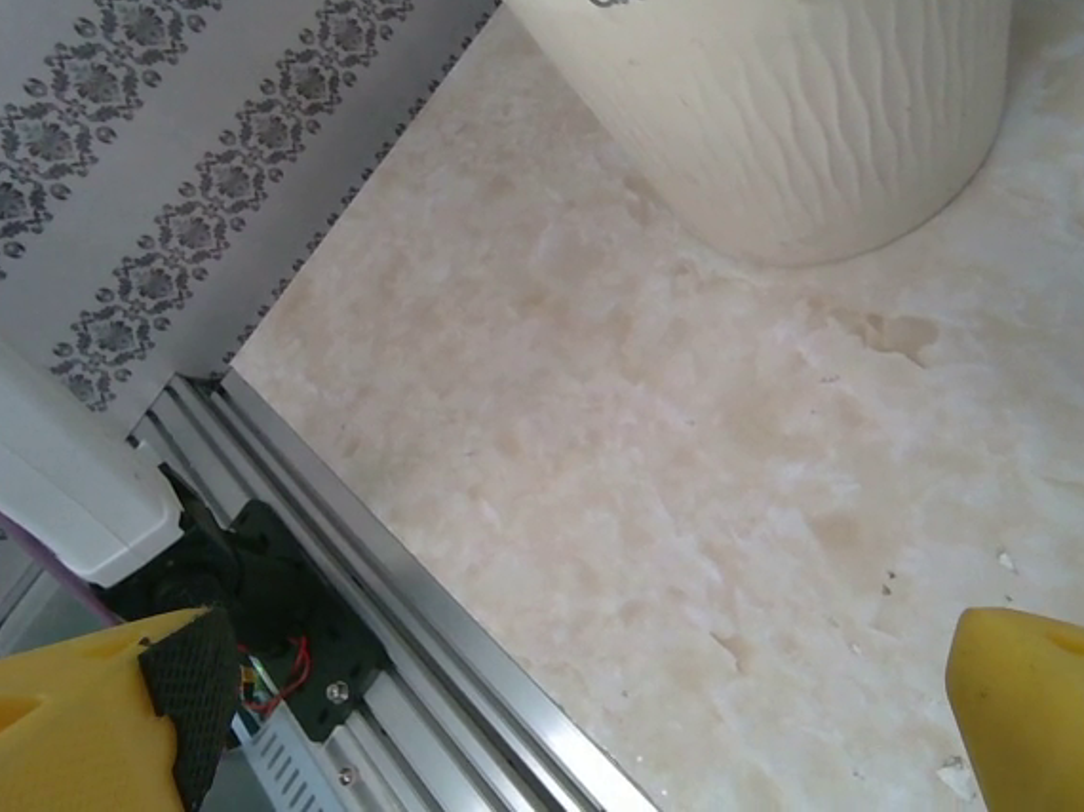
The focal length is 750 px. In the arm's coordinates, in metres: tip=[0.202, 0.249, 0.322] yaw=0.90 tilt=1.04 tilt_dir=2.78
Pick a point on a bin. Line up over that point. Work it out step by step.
Bin: pixel (801, 80)
Where the gripper would land: (910, 740)
Error right in the image: about 0.026 m, after correcting for the viewing angle (in raw pixels, the point is left of the landing spot)
Error up in the image: about 0.242 m
Image right, in the arm's axes = (cos(yaw), sin(yaw)) = (cos(0.90), sin(0.90)) = (0.622, 0.783)
Image up, in the arm's axes = (-sin(yaw), cos(yaw)) = (-0.783, 0.622)
Move = error right * image right + error up * image up = 0.026 * (0.622, 0.783) + 0.242 * (-0.783, 0.622) = (-0.173, 0.171) m
Target = tip + move = (0.202, 0.249) + (-0.173, 0.171) = (0.029, 0.420) m
Length of the move = sqrt((-0.173)^2 + 0.171^2) = 0.243 m
Already lined up (within 0.02 m)? 0.243 >= 0.02, so no
